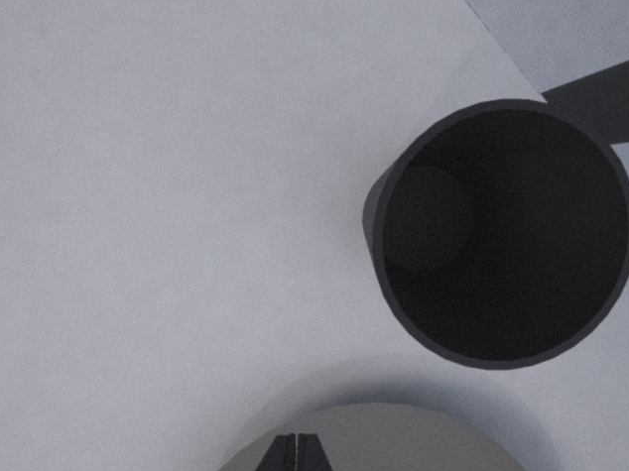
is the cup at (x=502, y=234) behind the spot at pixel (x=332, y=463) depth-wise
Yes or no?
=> No.
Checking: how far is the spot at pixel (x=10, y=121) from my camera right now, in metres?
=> About 0.201 m.
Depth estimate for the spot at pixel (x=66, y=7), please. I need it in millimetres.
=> Somewhere near 198 mm.
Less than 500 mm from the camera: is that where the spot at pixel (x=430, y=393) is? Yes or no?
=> Yes.
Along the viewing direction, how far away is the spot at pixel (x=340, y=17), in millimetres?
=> The camera is 205 mm from the spot at pixel (x=340, y=17).
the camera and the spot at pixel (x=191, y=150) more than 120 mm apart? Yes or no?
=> Yes.
